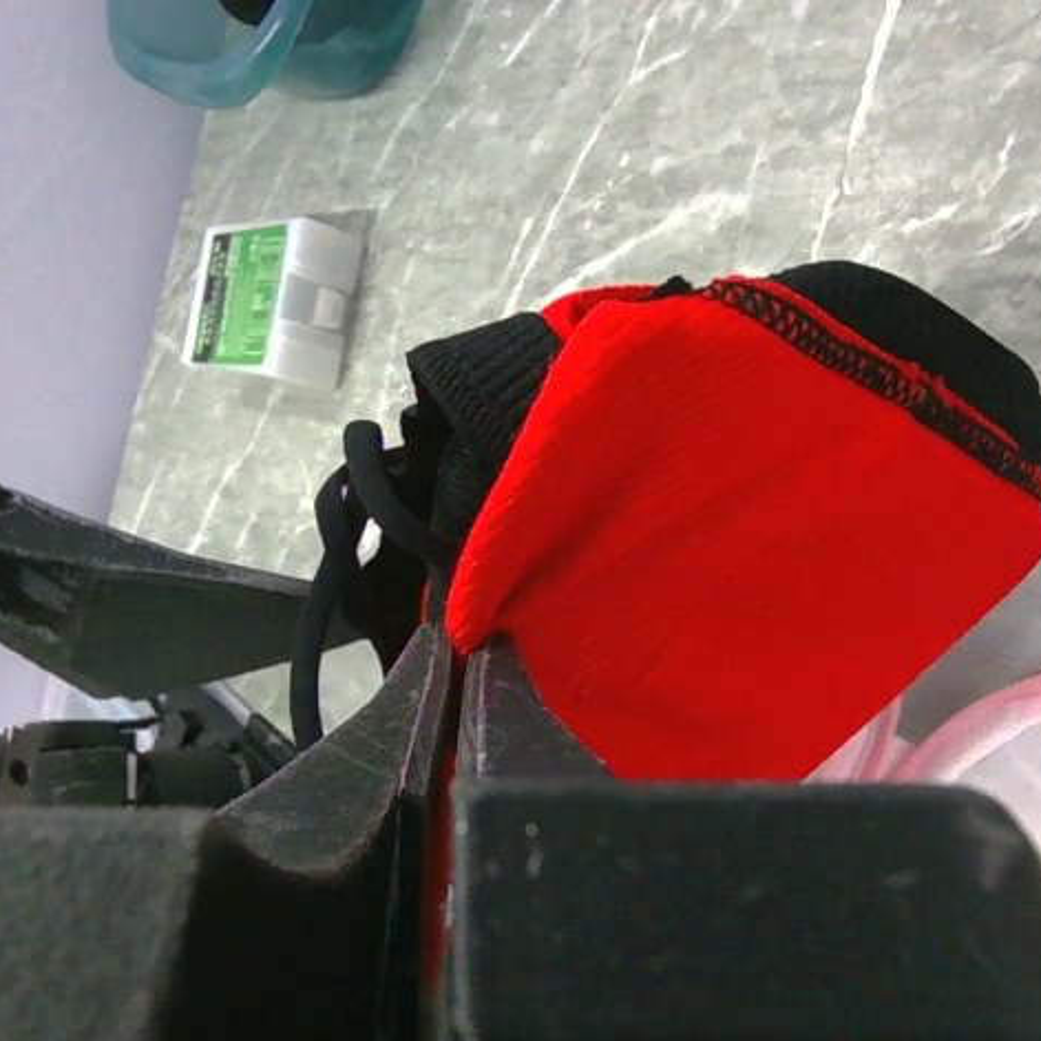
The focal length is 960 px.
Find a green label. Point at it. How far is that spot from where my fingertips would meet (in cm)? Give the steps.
Where the fingertips would meet: at (470, 647), depth ~ 14.9 cm
Green label: at (246, 253), depth ~ 52.8 cm
Ahead = object depth - fingertip depth = 52.8 - 14.9 = 37.9 cm
Right of the fingertips ~ -13.9 cm
Down from the fingertips ~ -16.9 cm
Distance = sqrt(ahead**2 + right**2 + down**2) = sqrt(37.9**2 + (-13.9)**2 + (-16.9)**2) = 43.8 cm
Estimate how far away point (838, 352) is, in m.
0.14
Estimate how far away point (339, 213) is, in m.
0.55
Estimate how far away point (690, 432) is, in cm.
13.2
